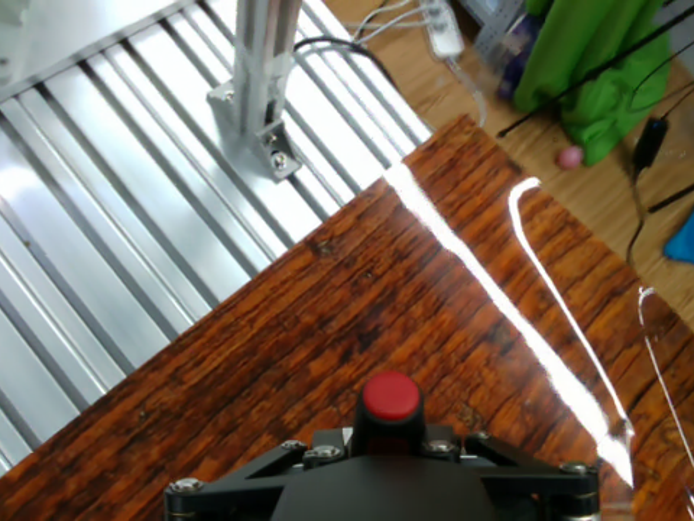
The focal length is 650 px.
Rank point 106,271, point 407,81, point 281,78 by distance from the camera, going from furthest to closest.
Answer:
point 407,81
point 106,271
point 281,78

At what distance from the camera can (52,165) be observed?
1.800ft

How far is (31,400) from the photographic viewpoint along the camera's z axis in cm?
49.2

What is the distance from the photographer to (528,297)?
0.591 m

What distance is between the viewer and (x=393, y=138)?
615 millimetres

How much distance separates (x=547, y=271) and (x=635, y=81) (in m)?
1.313

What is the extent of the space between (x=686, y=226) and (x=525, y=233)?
1327mm

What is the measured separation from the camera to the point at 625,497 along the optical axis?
1.815 feet

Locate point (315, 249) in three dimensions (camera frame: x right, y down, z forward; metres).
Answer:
(-0.027, -0.009, 0.567)

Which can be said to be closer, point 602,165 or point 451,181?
point 451,181

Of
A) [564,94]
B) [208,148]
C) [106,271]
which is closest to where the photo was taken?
[106,271]

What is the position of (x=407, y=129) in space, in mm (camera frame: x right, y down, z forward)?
(57, -124, 620)

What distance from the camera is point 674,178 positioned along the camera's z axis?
1758mm

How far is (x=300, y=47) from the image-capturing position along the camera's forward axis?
0.625 meters

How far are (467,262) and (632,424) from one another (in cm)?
20.8

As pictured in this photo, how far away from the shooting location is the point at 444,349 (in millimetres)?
562

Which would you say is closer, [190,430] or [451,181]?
[190,430]

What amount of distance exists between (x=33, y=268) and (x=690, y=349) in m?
0.545

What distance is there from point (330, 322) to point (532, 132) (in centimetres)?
135.1

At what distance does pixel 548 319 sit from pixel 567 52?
103.6 centimetres

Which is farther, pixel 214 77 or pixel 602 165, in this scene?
pixel 602 165

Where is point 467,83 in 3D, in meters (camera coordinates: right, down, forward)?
(0.321, -0.470, 1.726)

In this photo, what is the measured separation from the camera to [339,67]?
62.7 cm
